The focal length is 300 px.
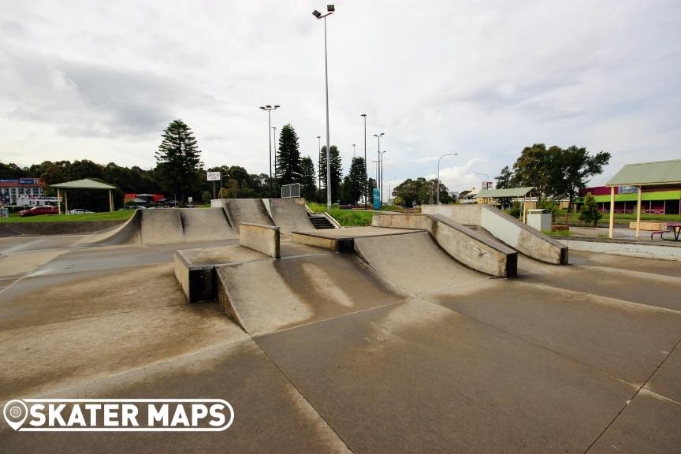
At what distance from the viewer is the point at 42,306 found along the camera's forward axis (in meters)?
4.88

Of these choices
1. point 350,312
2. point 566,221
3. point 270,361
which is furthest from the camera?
point 566,221

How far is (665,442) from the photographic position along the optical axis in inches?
84.2

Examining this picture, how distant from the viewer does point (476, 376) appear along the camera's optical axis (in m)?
2.96

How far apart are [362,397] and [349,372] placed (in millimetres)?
401

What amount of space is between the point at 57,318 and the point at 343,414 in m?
4.60

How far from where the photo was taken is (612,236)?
1330 cm

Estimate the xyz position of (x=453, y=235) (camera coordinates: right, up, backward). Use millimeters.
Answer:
(3073, -225, -8086)

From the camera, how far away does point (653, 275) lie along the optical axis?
699 centimetres

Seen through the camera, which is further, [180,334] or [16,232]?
[16,232]

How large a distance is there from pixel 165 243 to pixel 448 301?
40.4ft

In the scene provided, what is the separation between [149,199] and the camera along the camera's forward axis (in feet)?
236

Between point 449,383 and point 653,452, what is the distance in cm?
137

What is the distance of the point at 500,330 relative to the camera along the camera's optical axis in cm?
405

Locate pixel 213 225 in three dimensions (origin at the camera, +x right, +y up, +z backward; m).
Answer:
(-6.59, 0.06, -15.41)

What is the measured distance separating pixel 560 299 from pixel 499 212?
602cm

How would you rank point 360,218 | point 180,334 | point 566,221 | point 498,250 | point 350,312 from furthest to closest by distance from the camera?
point 566,221
point 360,218
point 498,250
point 350,312
point 180,334

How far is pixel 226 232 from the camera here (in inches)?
585

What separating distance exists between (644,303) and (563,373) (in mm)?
3609

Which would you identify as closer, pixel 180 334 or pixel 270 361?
pixel 270 361

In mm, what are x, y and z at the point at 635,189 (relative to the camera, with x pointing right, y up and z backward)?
(40729, 5166, -41062)

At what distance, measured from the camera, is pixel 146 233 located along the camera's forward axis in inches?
550

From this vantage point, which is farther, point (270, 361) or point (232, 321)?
point (232, 321)
